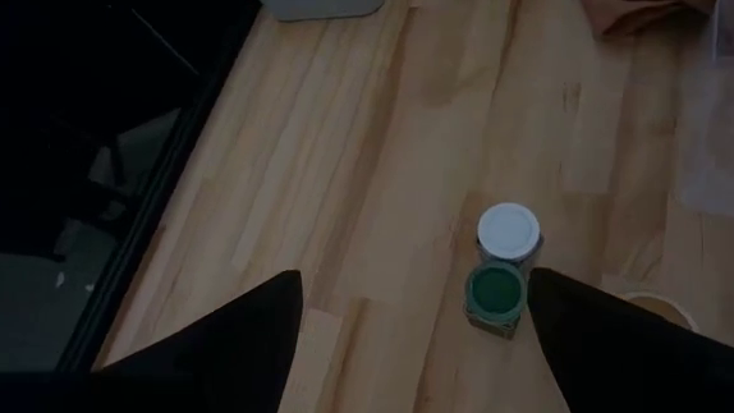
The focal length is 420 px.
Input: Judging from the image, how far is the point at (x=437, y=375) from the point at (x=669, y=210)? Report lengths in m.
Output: approx. 0.267 m
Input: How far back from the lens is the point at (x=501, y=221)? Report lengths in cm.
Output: approx. 31.1 cm
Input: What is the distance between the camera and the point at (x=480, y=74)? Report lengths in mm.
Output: approx. 497 mm
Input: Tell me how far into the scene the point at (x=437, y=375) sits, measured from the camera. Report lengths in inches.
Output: approx. 15.1 in
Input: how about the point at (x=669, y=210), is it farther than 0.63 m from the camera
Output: no
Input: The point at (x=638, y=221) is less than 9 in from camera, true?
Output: no
